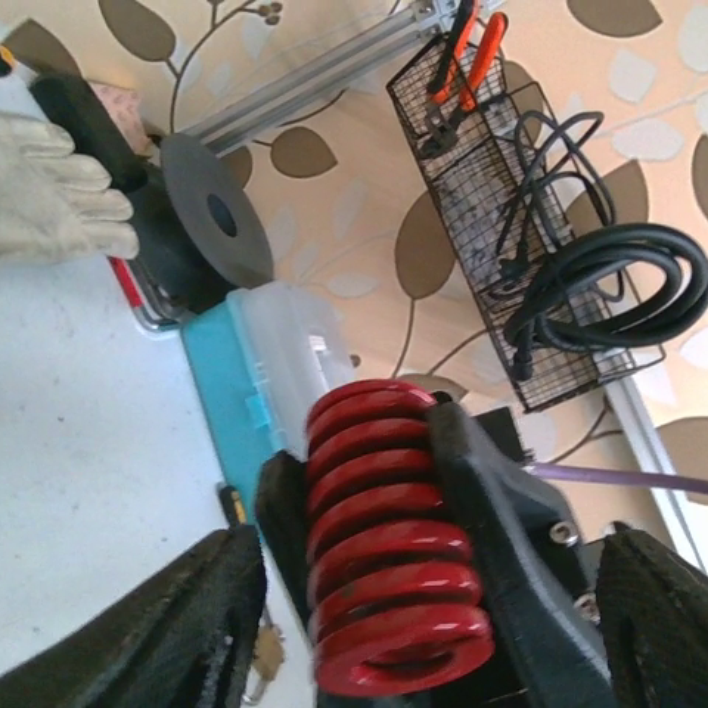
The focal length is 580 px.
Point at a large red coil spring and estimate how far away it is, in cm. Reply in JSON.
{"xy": [400, 626], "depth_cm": 8.5}
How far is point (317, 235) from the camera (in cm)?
75.1
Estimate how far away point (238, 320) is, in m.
0.592
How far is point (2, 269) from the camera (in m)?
0.428
